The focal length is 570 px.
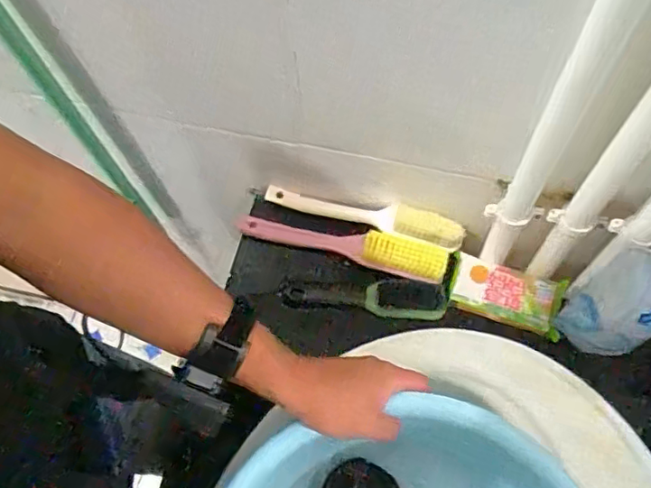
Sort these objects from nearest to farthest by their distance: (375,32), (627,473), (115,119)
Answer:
(375,32) < (627,473) < (115,119)

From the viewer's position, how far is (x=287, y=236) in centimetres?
63.1

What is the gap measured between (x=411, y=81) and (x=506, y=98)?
80 mm

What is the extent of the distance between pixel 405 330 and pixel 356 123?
21.7 centimetres

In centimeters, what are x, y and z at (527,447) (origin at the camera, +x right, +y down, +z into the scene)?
(16.3, 16.4, 44.9)

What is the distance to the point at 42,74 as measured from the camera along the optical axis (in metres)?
0.515

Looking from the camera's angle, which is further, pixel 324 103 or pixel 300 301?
pixel 300 301

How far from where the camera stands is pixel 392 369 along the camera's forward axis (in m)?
0.472

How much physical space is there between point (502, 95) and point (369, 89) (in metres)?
0.111

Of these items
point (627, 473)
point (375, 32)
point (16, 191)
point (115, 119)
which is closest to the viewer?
point (16, 191)

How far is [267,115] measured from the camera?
1.745ft

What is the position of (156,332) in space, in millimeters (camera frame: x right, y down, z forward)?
(-124, 65, 416)

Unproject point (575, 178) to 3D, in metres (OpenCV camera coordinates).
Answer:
(0.221, -0.058, 0.497)

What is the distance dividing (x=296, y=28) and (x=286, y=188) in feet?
0.722

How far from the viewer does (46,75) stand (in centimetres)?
51.7

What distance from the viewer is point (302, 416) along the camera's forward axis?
1.482ft

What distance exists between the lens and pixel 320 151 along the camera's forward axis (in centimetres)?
55.8

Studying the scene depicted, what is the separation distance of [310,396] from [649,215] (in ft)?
1.075

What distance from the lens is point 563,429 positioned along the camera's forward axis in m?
0.518

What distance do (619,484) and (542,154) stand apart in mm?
299

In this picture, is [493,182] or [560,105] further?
[493,182]

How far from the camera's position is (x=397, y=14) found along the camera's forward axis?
42.6cm
